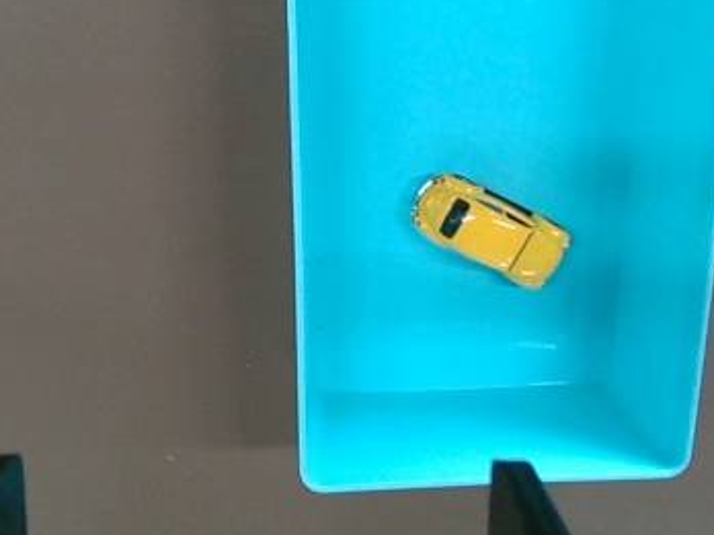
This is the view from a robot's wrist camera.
**What is the Euclidean distance between the car at x=489, y=232 and the point at x=48, y=109? No need to be exact. If it isn't there, say "skip".**
about 30 centimeters

